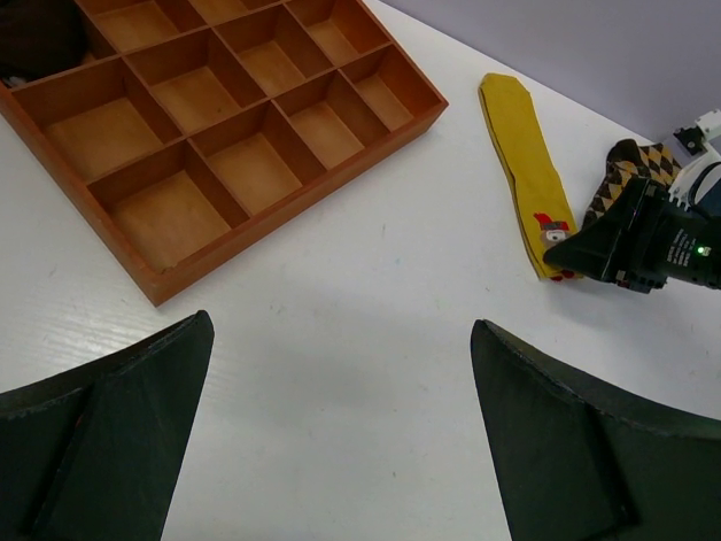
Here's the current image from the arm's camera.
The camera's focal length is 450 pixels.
Query: Determine the distance from the surface at (x=153, y=222) to the surface at (x=621, y=381). I need it in metres.
Result: 0.505
Query: Is the surface at (x=621, y=381) at less than 0.29 metres from the camera?
Result: No
Query: farther from camera: the surface at (x=160, y=371) or the surface at (x=153, y=222)?
Result: surface at (x=153, y=222)
Query: Work out how far the surface at (x=426, y=437) is from the camera's viewpoint. I need it in metres.
Result: 0.389
Query: Estimate the camera's range to the surface at (x=45, y=55). I need it in metres.
Result: 0.340
Query: Going by depth from the camera, is the surface at (x=154, y=75) the nearer one relative to the surface at (x=100, y=215)?
Result: No
